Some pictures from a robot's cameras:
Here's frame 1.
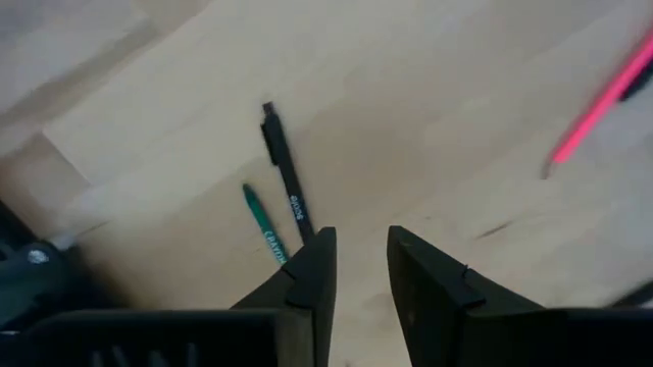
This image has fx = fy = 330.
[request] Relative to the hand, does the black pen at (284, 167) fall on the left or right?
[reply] Left.
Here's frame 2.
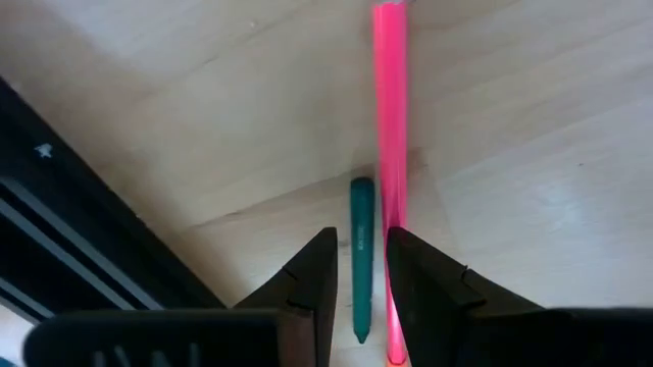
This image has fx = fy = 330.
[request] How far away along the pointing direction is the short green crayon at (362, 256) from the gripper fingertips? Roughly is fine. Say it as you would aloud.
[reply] Eight millimetres.
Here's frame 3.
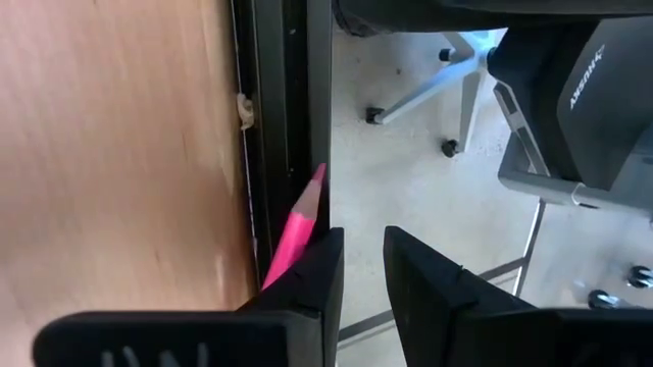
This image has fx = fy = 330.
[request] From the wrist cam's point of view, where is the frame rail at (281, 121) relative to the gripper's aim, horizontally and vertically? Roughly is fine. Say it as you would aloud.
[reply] Left by twenty-three millimetres and up by forty-two millimetres.
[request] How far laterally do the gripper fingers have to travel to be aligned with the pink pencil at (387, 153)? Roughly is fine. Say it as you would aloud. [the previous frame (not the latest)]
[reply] Right by seven millimetres.
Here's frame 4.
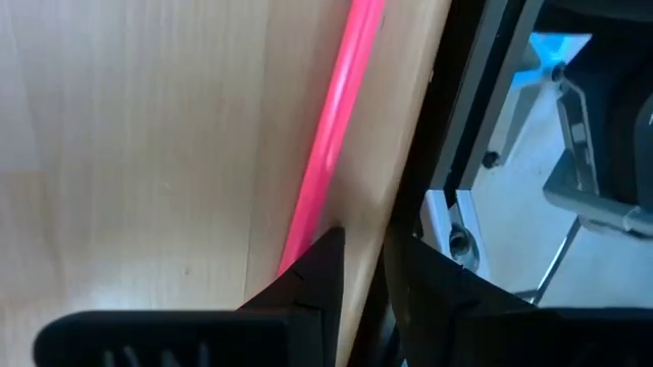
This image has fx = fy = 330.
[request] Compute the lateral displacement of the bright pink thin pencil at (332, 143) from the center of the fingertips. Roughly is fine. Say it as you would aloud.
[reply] Left by nine millimetres.
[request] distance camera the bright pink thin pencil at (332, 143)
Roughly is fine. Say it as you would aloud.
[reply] Ninety-two millimetres.
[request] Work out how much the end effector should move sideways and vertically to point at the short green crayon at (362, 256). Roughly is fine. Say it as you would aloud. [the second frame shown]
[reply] Right by two millimetres and down by ten millimetres.
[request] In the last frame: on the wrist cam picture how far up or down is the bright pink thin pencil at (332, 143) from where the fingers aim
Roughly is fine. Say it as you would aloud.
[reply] Up by thirty-five millimetres.
